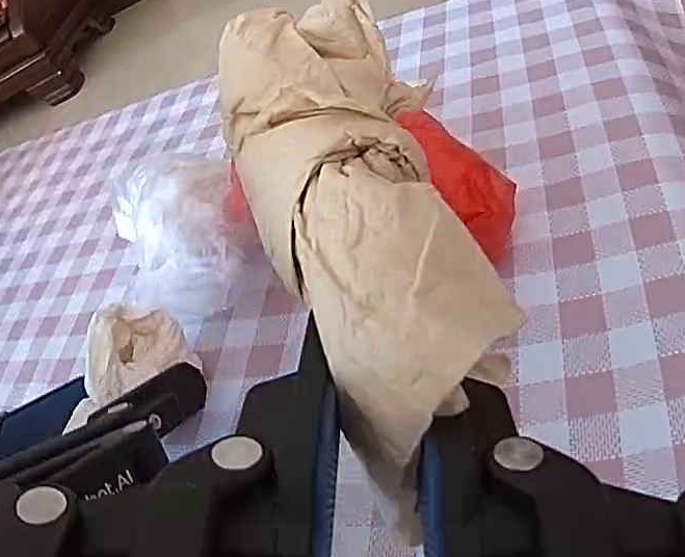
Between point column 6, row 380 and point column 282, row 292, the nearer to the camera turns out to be point column 282, row 292.
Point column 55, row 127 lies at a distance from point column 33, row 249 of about 166 centimeters.
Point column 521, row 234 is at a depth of 23 centimeters.
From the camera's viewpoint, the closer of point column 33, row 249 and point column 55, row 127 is point column 33, row 249.
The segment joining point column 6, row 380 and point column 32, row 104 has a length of 212 centimeters.
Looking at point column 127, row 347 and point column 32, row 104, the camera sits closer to point column 127, row 347.
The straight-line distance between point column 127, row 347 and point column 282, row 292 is 7 centimeters.
